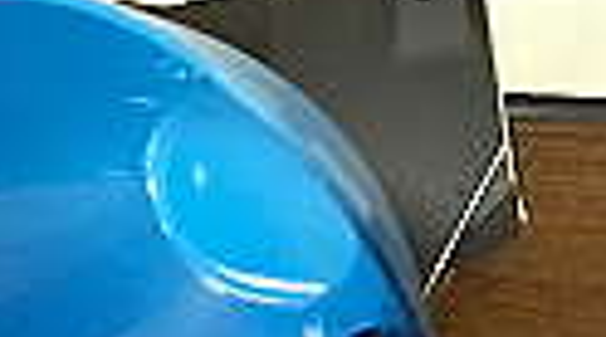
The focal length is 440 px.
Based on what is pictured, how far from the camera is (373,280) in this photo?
152 millimetres

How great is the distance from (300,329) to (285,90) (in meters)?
0.103

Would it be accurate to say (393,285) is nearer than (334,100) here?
Yes

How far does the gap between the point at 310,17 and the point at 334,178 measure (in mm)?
426

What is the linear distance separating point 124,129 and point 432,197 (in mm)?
291

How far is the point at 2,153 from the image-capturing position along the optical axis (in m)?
0.162

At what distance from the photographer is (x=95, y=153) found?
17.8 centimetres

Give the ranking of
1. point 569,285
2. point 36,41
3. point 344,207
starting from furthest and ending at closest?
point 569,285 → point 36,41 → point 344,207

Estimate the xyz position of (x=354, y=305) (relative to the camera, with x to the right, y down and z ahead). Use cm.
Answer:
(1.9, 5.0, 16.2)

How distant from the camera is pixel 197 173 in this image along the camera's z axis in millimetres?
183

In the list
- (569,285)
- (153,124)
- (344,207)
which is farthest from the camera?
(569,285)

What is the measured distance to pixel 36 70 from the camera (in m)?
0.143

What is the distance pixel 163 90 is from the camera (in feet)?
0.537

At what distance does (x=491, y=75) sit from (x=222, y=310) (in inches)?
13.23

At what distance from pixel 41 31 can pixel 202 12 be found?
50.3cm

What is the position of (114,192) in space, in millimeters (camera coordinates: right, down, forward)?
(-78, 10, 188)

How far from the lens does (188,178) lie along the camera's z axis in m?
0.186

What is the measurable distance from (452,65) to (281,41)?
0.185m

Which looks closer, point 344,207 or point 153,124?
point 344,207

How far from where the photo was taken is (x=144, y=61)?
147 millimetres

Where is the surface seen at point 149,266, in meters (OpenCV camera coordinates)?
(-0.066, 0.042, 0.193)

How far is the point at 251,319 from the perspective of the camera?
0.187 m

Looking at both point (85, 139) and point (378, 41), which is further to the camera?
point (378, 41)
